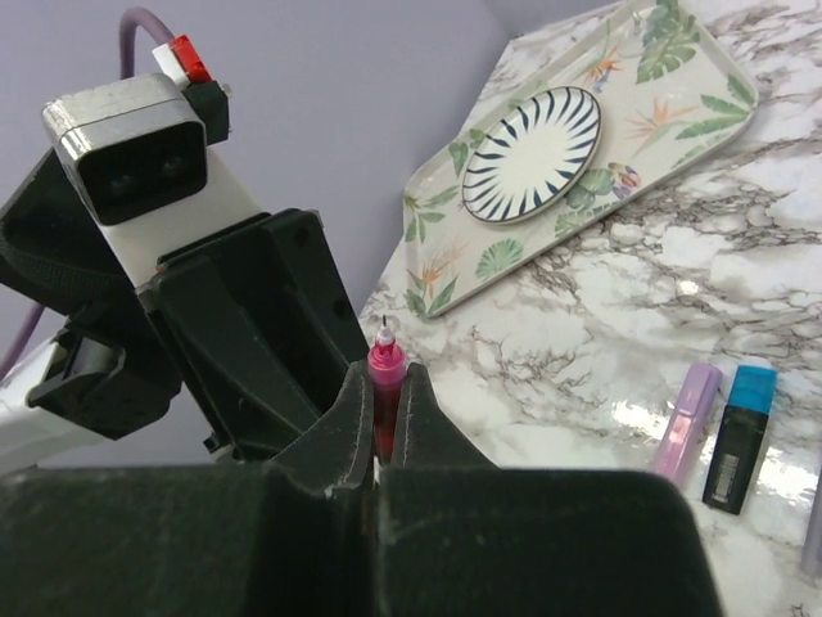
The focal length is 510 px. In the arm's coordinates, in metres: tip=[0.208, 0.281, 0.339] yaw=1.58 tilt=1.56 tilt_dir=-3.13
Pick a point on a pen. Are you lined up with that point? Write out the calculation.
Pen: pixel (743, 424)
Where the gripper would land if it went straight down: (739, 565)
Gap right in the picture ≈ 0.041 m
Gap up in the picture ≈ 0.081 m
Picture right, in the arm's axes = (cos(yaw), sin(yaw)) = (cos(1.58), sin(1.58)) = (-0.009, 1.000)
Picture up, in the arm's axes = (-sin(yaw), cos(yaw)) = (-1.000, -0.009)
Move = gap right × picture right + gap up × picture up = 0.041 × (-0.009, 1.000) + 0.081 × (-1.000, -0.009) = (-0.081, 0.040) m
Target = tip + move = (0.208, 0.281) + (-0.081, 0.040) = (0.127, 0.321) m
Distance to move = √((-0.081)² + 0.040²) = 0.090 m
Lined up (within 0.02 m)? 0.090 ≥ 0.02, so no
